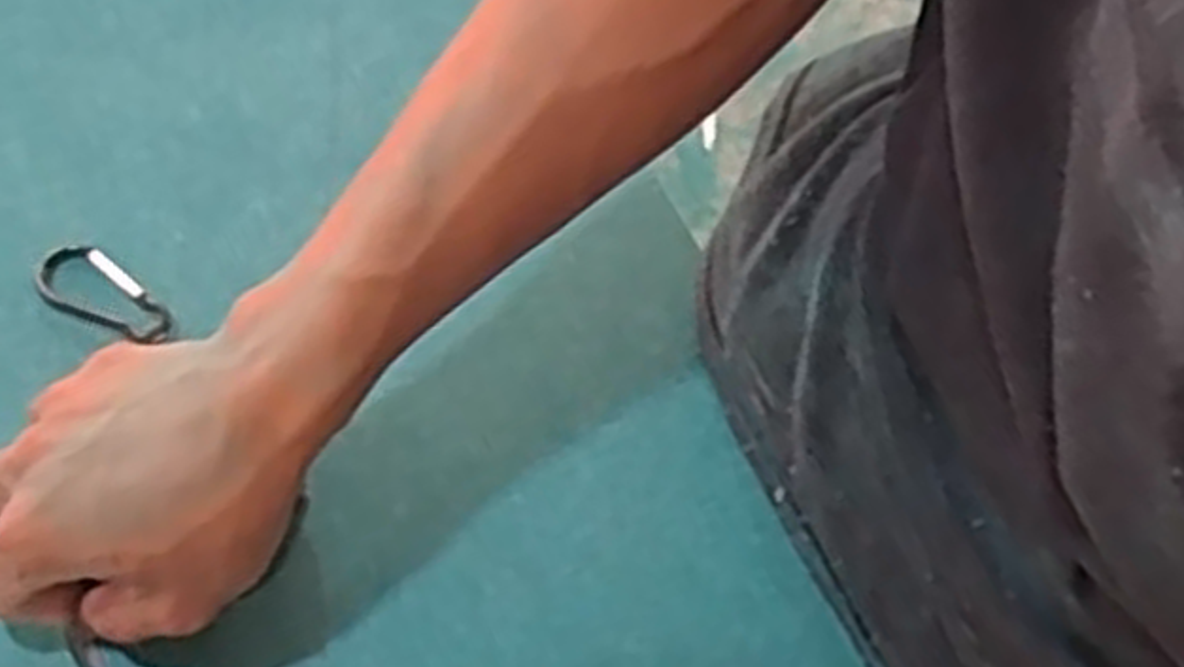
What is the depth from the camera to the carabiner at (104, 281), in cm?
55.3
